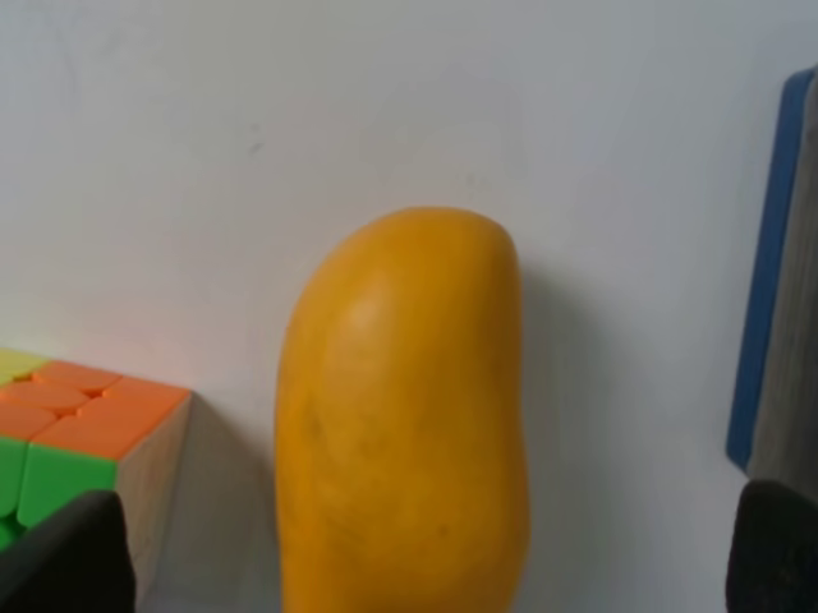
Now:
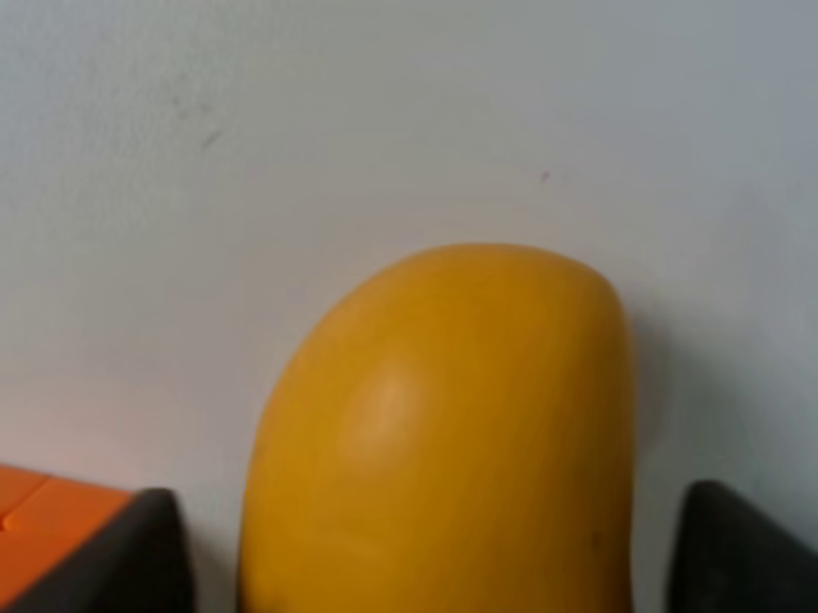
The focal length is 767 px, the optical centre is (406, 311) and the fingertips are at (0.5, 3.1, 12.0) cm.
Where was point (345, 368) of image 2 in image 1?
[348, 272]
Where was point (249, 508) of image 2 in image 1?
[285, 361]
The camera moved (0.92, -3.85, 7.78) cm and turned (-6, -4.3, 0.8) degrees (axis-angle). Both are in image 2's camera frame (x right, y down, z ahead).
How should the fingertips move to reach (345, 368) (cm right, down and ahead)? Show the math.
Match in image 1: (348, 272)
Lens distortion: small
Corrected for the turn = (348, 272) rotated by (6, 4.3, -0.8) degrees = (404, 191)
Shift in y = 191 - 368 = -177 px
Pixels from centre = 191 - 311 = -120 px
Depth = (focal length * move down - pixels from centre * move ahead) / shift = (767 * (-3.85) - (-120) * 7.78) / (-177) = (-2952.95 - (-933.6)) / (-177) = -2019.35 / (-177) = 11.4 cm
Right of the camera = (x - centre x) * depth / focal length = (345 - 406) * 11.4 / 767 = -0.9 cm
Down from the camera = (y - centre y) * depth / focal length = (368 - 311) * 11.4 / 767 = 0.8 cm
From the fingertips = (right, down, depth) - fingertips = (-0.9, 0.8, 11.4) - (0.5, 3.1, 12.0) = (-1.4, -2.3, -0.6) cm
Between the fingers? no
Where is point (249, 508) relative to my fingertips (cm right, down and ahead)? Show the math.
Match in image 1: (285, 361)
Lens distortion: small
Corrected for the turn = (285, 361) rotated by (6, 4.3, -0.8) degrees = (344, 282)
Shift in y = 282 - 508 = -226 px
Pixels from centre = 282 - 311 = -29 px
Depth = (focal length * move down - pixels from centre * move ahead) / shift = (767 * (-3.85) - (-29) * 7.78) / (-226) = (-2952.95 - (-225.62)) / (-226) = -2727.33 / (-226) = 12.1 cm
Right of the camera = (x - centre x) * depth / focal length = (249 - 406) * 12.1 / 767 = -2.5 cm
Down from the camera = (y - centre y) * depth / focal length = (508 - 311) * 12.1 / 767 = 3.1 cm
From the fingertips = (right, down, depth) - fingertips = (-2.5, 3.1, 12.1) - (0.5, 3.1, 12.0) = (-3.0, 0.0, 0.1) cm
Between the fingers? maybe
